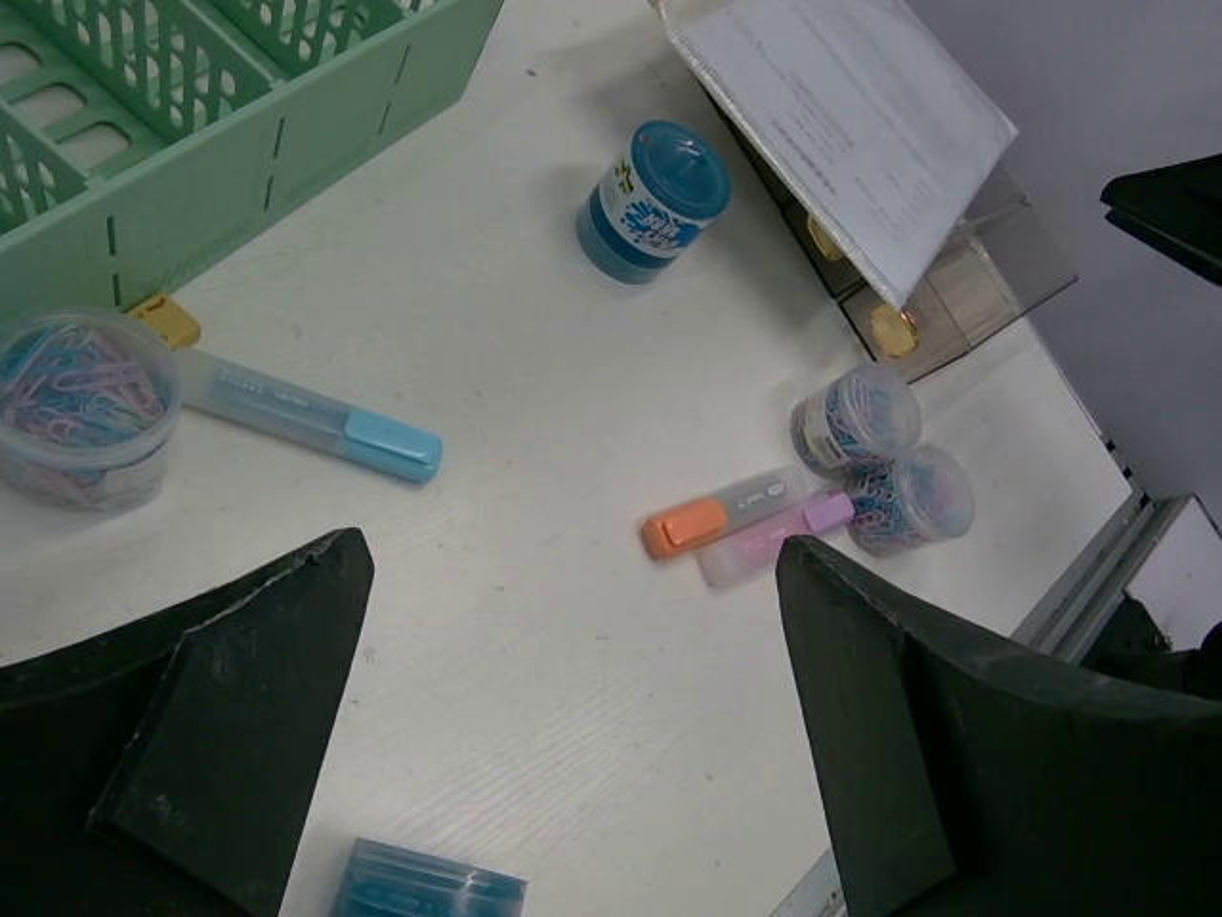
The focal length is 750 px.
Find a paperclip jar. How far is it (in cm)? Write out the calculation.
Position in the image: (90, 386)
Edges: (90, 310), (90, 509)
Size in pixels = 509 - 310 = 199 px
Actual size ≈ 7.1 cm
Distance = focal length · actual size / size in pixels = 750 · 7.1 / 199 = 26.8 cm
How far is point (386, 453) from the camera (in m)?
0.331
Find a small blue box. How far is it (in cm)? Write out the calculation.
Position in the image: (388, 879)
Edges: (344, 877), (512, 877)
Size in pixels = 512 - 344 = 168 px
Actual size ≈ 5.6 cm
Distance = focal length · actual size / size in pixels = 750 · 5.6 / 168 = 25.0 cm
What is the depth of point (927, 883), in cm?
8.4
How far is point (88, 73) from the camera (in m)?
0.331
